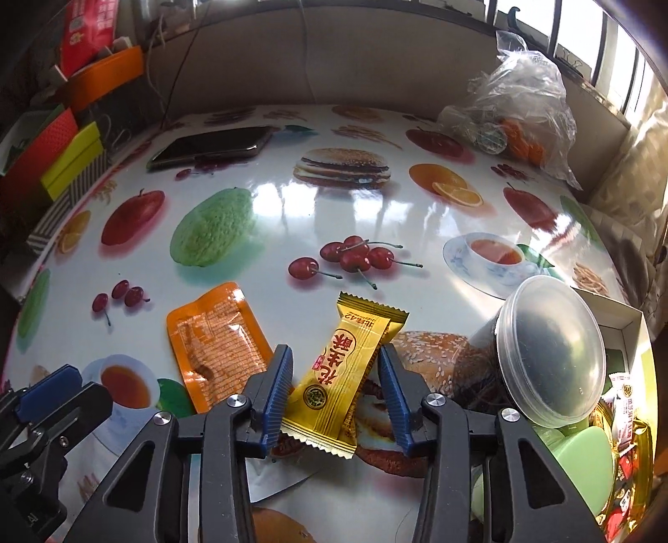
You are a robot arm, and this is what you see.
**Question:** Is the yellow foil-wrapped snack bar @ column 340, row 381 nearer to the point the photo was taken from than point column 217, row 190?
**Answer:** Yep

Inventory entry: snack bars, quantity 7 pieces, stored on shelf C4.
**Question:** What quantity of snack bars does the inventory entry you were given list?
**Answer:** The entry lists 7 pieces.

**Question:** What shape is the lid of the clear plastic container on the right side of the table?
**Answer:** Round

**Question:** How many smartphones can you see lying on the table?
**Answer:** Just one

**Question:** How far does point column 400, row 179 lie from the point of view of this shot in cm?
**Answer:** Roughly 22.4 cm

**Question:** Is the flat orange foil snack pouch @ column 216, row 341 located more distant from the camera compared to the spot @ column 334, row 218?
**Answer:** Nope

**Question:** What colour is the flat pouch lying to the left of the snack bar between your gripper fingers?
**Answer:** The pouch is orange.

